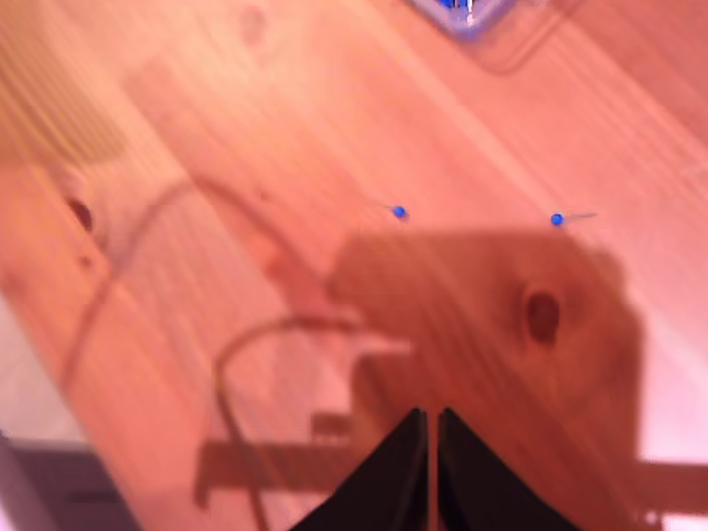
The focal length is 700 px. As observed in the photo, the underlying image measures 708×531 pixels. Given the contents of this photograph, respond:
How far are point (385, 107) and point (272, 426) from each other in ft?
0.388

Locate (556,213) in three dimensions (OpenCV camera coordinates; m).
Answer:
(0.066, -0.017, 0.225)

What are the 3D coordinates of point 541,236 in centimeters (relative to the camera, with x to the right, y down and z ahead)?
(6.1, -1.0, 22.6)

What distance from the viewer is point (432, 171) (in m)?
0.243

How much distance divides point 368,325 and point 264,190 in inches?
2.55

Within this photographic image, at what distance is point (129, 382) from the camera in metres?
0.260

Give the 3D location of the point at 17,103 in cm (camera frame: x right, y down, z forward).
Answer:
(-13.6, -6.6, 30.3)

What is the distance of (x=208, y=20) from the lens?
28.5cm

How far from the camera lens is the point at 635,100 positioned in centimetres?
22.7

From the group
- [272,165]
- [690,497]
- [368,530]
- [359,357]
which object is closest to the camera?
[368,530]

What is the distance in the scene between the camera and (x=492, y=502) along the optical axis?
92 mm

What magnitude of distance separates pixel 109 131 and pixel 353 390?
0.143 meters

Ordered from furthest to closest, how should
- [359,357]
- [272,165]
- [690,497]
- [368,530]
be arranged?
[272,165] > [359,357] > [690,497] > [368,530]

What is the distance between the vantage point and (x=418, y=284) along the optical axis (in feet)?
0.772

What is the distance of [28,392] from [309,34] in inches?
6.65

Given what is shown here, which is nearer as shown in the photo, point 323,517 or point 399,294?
point 323,517

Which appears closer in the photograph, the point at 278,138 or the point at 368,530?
the point at 368,530

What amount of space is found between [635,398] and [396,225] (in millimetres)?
96

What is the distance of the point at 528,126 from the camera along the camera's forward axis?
0.236 meters

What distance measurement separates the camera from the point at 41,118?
298 millimetres

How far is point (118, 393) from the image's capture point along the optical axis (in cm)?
26.0

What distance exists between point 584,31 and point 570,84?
20 mm

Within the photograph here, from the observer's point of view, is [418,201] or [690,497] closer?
[690,497]
